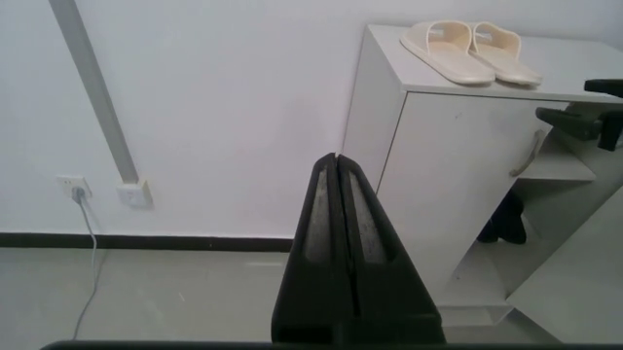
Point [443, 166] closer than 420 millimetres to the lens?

No.

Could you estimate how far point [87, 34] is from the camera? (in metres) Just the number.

0.683

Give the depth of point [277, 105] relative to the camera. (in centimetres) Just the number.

81.2

